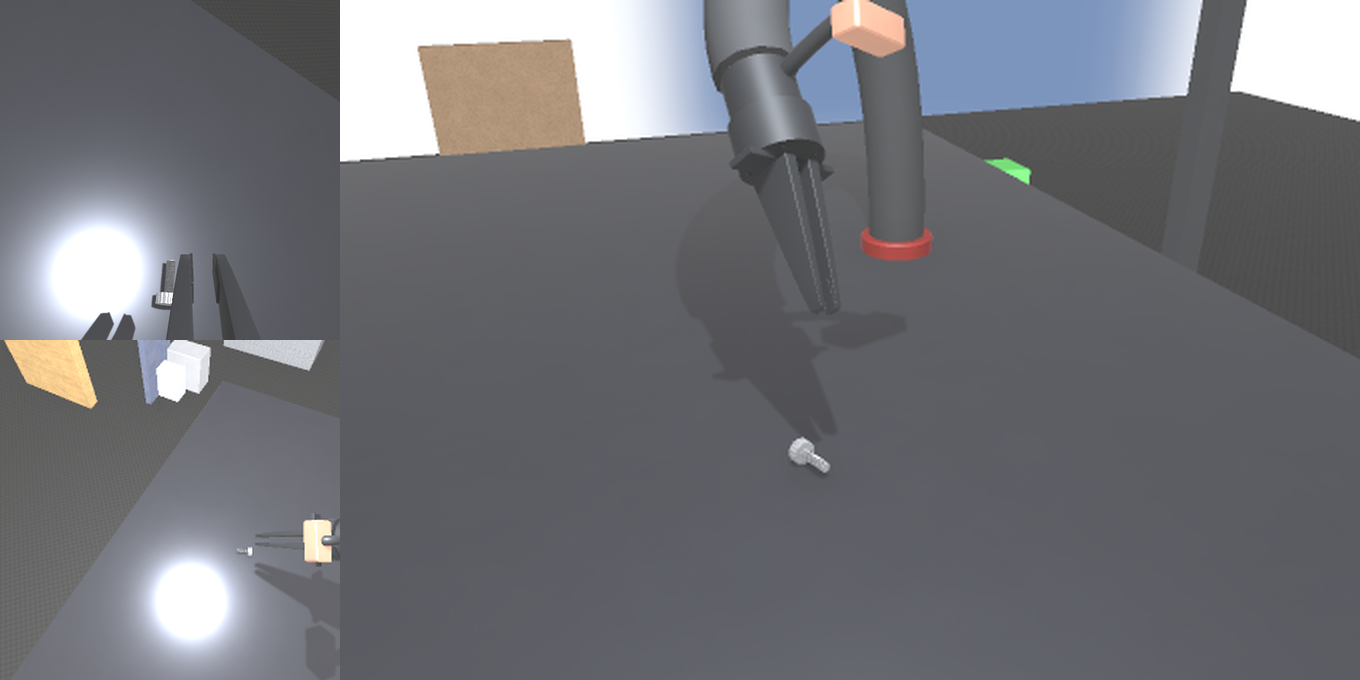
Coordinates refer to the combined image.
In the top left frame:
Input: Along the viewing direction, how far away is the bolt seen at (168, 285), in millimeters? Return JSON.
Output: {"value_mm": 290}
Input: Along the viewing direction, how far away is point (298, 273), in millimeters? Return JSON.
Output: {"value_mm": 346}
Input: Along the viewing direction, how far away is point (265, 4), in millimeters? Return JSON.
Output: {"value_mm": 1730}
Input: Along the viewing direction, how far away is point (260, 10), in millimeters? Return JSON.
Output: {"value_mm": 1702}
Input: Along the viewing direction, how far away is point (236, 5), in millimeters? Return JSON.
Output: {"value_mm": 1654}
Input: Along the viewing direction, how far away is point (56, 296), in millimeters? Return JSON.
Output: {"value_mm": 273}
